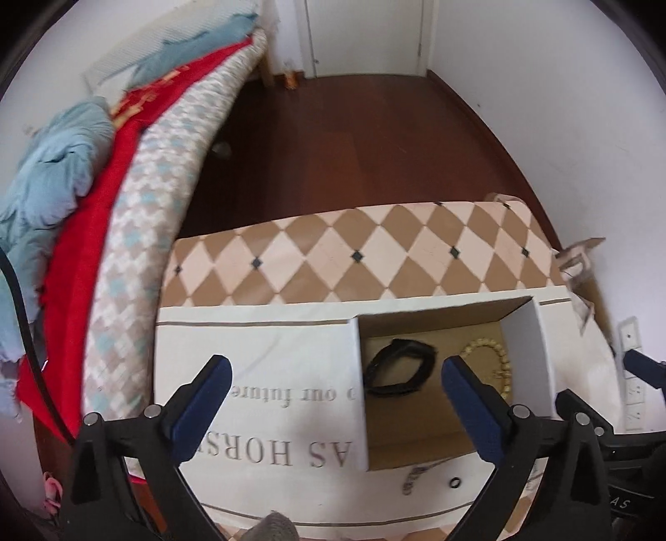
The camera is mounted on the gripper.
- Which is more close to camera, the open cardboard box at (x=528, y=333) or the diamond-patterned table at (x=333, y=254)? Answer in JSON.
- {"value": "open cardboard box"}
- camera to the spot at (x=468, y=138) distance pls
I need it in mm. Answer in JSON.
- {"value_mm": 1076}
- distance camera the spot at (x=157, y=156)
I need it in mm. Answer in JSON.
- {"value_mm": 411}
